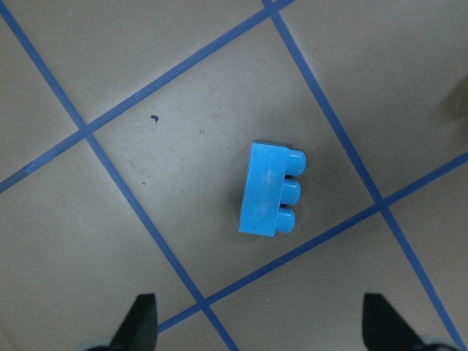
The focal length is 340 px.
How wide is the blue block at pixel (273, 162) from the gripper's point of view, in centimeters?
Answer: 5.8 cm
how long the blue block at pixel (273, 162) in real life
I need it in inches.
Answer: 3.8 in
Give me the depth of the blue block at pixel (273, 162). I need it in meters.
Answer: 0.344 m
